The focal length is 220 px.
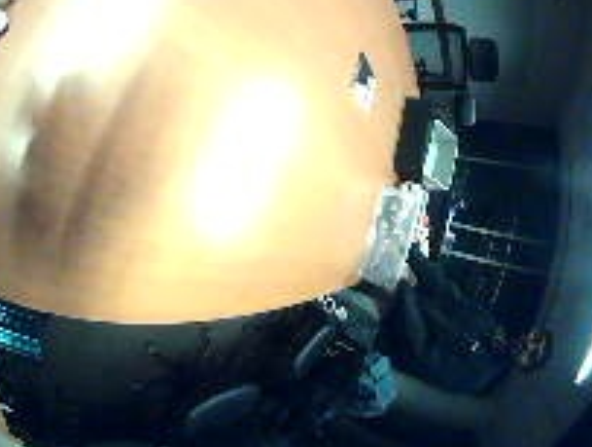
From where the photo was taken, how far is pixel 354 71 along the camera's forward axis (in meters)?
0.526

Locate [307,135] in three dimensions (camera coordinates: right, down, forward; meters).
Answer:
(0.028, -0.183, 0.443)

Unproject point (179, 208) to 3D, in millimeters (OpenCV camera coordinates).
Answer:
(-159, -14, 278)

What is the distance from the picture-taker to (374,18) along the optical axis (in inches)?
21.95

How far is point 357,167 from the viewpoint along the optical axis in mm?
695

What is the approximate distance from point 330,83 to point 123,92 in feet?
1.464

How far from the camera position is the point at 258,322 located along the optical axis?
1940mm

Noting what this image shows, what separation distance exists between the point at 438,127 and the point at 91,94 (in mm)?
1438

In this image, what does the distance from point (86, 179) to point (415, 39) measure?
357.5cm

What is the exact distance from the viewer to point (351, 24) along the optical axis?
454 mm

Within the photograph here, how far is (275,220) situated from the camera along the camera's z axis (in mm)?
448

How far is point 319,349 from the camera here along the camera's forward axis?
179.1 cm

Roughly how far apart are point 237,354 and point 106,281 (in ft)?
6.614

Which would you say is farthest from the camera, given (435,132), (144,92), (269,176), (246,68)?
(435,132)

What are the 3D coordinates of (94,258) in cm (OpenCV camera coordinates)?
(-24.1, 6.0, 20.7)

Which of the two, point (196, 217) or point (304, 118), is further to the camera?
point (304, 118)

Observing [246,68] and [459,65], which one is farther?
[459,65]

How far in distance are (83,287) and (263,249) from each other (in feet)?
1.052

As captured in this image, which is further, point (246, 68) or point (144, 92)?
point (246, 68)

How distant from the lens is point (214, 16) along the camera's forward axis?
0.200 metres

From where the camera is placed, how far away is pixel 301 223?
528 mm

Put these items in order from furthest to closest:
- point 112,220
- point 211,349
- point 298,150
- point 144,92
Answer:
1. point 211,349
2. point 298,150
3. point 112,220
4. point 144,92

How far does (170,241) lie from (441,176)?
136.4cm
